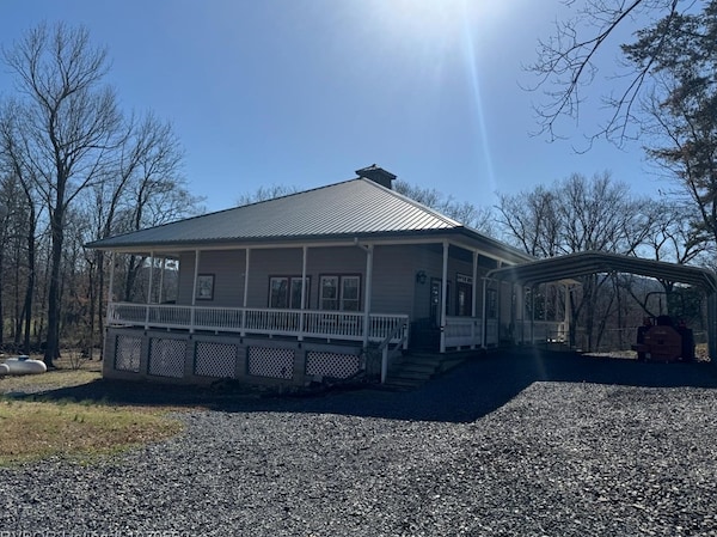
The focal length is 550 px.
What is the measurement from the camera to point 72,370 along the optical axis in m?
25.9

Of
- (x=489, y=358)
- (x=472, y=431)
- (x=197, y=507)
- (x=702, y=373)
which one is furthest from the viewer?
(x=489, y=358)

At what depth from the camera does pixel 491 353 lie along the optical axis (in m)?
17.2

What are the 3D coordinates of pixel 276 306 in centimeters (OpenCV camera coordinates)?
(-280, 131, 1889)

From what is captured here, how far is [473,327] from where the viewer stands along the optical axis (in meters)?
16.6

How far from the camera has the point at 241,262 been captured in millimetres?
19756

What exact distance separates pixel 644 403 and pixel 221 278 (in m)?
14.6

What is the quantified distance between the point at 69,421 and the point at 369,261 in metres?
8.22

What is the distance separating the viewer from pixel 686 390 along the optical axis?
10971mm

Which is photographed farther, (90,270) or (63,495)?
(90,270)

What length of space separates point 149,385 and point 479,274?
12.0m

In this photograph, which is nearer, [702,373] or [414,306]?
[702,373]

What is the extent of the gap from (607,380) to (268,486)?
31.8 feet

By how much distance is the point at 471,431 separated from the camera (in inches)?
325

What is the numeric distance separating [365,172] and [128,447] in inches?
705

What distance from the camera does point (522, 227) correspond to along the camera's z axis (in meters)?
42.4

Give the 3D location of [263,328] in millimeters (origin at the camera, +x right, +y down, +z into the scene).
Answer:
(-2871, 1806, 16671)

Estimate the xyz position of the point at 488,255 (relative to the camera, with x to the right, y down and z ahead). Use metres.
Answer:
(4.25, -0.43, 17.96)

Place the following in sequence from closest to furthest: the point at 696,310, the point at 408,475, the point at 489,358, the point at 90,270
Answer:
1. the point at 408,475
2. the point at 489,358
3. the point at 696,310
4. the point at 90,270

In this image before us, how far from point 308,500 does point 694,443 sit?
473 centimetres

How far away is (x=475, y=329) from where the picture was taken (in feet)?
54.8

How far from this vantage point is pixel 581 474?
5.63 metres

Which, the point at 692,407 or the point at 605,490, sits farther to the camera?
the point at 692,407
